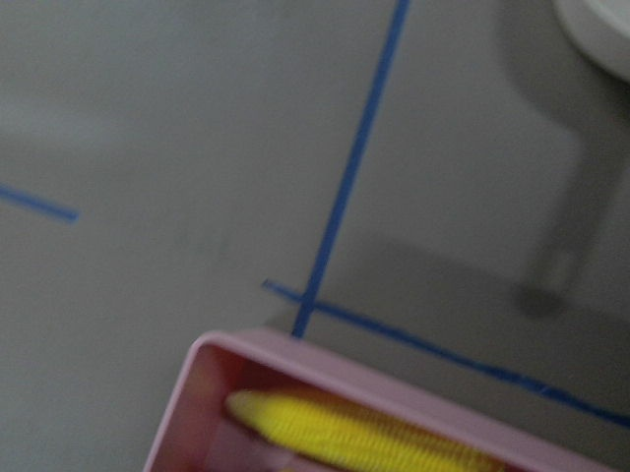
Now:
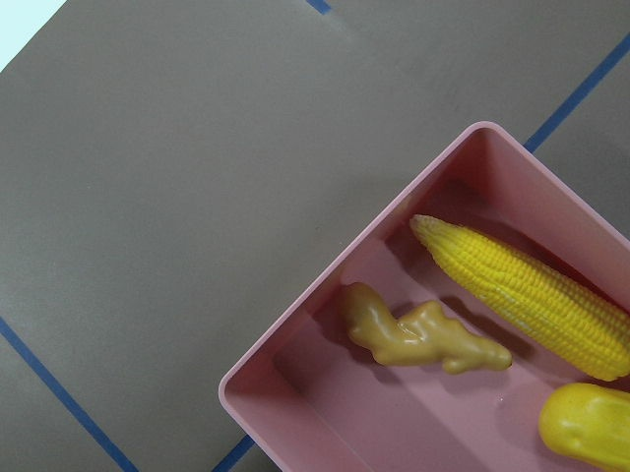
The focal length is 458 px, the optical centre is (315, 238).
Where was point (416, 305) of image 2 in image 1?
[278, 470]
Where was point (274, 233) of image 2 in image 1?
[120, 450]
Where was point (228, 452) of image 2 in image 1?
out of view
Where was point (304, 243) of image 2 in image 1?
[151, 449]
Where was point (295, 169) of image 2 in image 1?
[115, 378]
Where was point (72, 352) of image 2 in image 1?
out of view
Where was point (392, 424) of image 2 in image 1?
out of view
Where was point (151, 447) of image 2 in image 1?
out of view
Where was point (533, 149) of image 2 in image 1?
[324, 270]
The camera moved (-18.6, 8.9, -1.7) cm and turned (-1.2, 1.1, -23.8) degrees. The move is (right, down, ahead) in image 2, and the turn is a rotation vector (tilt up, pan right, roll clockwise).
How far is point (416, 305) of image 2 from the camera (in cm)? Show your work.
Same point in image 1: (278, 470)
Lens distortion: small
Corrected for the turn = (278, 470) rotated by (1.2, -1.1, 23.8) degrees = (182, 423)
Shift in x = 182 − 416 = -234 px
Pixels from centre = 182 − 315 = -133 px
Depth = (focal length × move right − pixels from centre × move ahead) / shift = (458 × (-18.6) − (-133) × (-1.7)) / (-234) = (-8518.8 − 226.1) / (-234) = -8744.9 / (-234) = 37.4 cm
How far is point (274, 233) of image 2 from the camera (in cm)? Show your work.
Same point in image 1: (120, 450)
Lens distortion: small
Corrected for the turn = (120, 450) rotated by (1.2, -1.1, 23.8) degrees = (44, 342)
Shift in x = 44 − 274 = -230 px
Pixels from centre = 44 − 315 = -271 px
Depth = (focal length × move right − pixels from centre × move ahead) / shift = (458 × (-18.6) − (-271) × (-1.7)) / (-230) = (-8518.8 − 460.7) / (-230) = -8979.5 / (-230) = 39.0 cm
